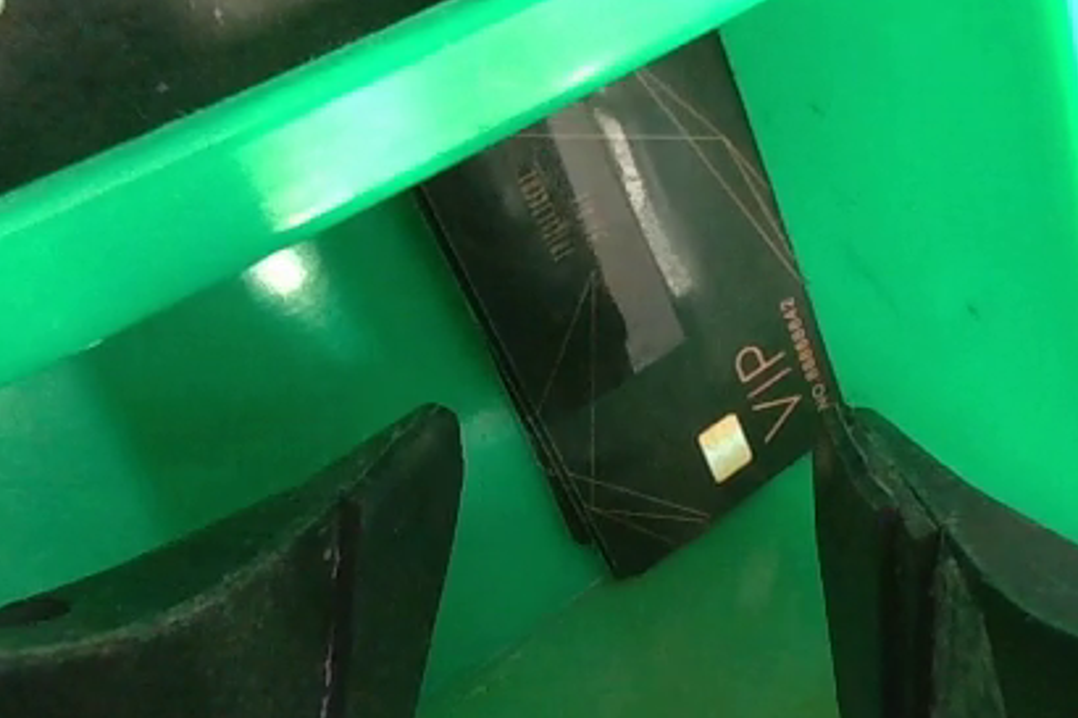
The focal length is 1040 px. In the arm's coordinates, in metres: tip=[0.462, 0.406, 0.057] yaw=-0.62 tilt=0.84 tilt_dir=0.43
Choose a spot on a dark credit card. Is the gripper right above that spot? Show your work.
Dark credit card: at (616, 243)
Where the gripper would land: (566, 386)
Gap right in the image ≈ 0.009 m
Gap up in the image ≈ 0.022 m
Image right, in the arm's axes = (cos(yaw), sin(yaw)) = (cos(-0.62), sin(-0.62)) = (0.814, -0.581)
Image up, in the arm's axes = (-sin(yaw), cos(yaw)) = (0.581, 0.814)
Move = gap right × image right + gap up × image up = 0.009 × (0.814, -0.581) + 0.022 × (0.581, 0.814) = (0.020, 0.013) m
New position = tip + move = (0.462, 0.406) + (0.020, 0.013) = (0.482, 0.419) m
Length of the move = √(0.020² + 0.013²) = 0.024 m
Lined up (within 0.02 m)? 0.024 ≥ 0.02, so no
